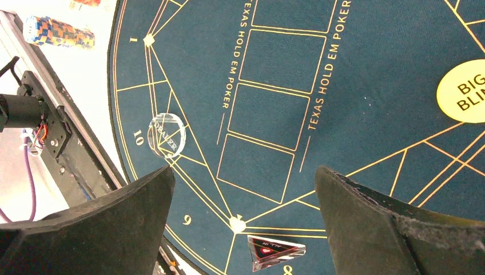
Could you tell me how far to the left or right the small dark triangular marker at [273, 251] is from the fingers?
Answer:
3.0 cm to the right.
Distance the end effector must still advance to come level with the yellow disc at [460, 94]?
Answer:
7.7 cm.
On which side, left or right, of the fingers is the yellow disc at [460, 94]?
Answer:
Right.
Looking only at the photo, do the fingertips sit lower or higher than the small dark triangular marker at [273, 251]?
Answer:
Higher.
